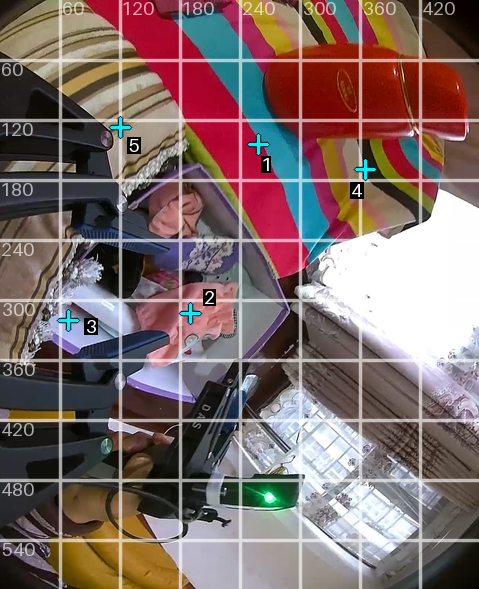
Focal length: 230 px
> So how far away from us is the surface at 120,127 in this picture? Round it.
Around 11 cm.
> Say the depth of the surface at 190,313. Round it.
Around 33 cm.
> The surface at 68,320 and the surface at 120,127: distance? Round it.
Around 24 cm.
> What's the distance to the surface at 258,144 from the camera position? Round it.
Around 23 cm.
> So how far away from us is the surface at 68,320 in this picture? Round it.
Around 25 cm.
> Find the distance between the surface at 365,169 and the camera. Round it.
Around 35 cm.
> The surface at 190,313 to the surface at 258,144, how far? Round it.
Around 25 cm.
